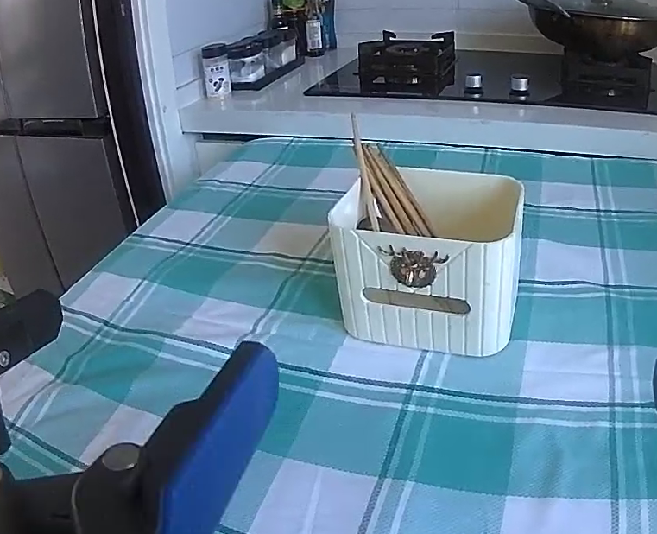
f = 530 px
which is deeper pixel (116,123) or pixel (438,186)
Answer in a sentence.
Of pixel (116,123) and pixel (438,186), the camera is farther from pixel (116,123).
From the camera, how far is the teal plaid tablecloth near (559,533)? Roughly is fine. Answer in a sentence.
The teal plaid tablecloth near (559,533) appears at a camera distance of 31cm.
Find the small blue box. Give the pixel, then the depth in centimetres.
The camera can't see the small blue box from here.
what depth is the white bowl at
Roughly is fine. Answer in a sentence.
I'd need a view that shows the white bowl, and this one doesn't.
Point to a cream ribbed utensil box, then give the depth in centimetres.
(434,270), 42cm
